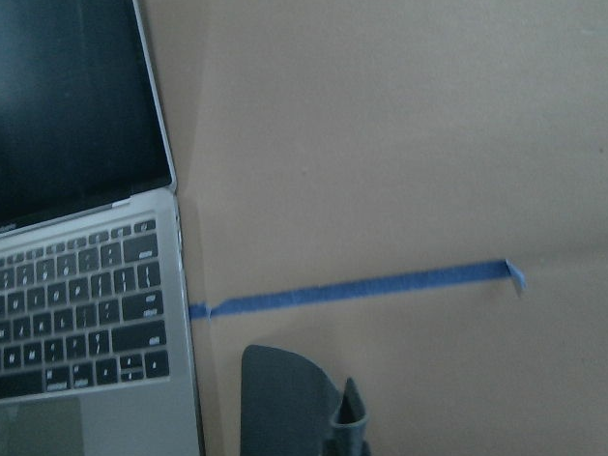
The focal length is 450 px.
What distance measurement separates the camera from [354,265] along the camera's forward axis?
260 millimetres

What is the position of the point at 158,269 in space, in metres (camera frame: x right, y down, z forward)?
(-0.095, 0.027, 0.292)

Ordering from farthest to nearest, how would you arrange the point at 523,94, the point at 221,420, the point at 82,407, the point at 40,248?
the point at 40,248, the point at 82,407, the point at 221,420, the point at 523,94

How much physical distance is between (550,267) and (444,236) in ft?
0.179

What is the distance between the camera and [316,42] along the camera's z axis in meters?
0.287

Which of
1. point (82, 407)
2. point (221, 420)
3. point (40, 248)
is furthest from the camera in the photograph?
point (40, 248)

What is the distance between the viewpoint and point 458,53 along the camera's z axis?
0.258m

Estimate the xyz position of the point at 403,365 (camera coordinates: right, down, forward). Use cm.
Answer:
(5.4, 7.5, 24.4)

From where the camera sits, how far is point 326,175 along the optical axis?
273mm

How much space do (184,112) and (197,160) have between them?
0.124 ft

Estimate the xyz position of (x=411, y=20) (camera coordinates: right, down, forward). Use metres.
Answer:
(0.065, -0.126, 0.270)

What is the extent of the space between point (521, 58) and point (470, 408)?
0.629 feet

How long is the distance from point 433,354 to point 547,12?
7.85 inches

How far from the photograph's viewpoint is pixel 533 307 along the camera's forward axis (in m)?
0.229

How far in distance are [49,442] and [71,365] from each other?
2.11 inches

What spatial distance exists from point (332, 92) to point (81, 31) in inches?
7.91

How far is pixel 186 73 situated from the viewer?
31.5cm

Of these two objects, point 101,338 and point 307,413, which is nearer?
point 307,413

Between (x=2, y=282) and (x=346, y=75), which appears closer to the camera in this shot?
(x=346, y=75)

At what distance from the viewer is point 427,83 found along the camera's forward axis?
26.2 centimetres

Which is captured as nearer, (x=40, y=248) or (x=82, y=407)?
(x=82, y=407)

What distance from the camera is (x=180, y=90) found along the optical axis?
1.032 feet

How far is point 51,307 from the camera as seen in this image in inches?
12.39
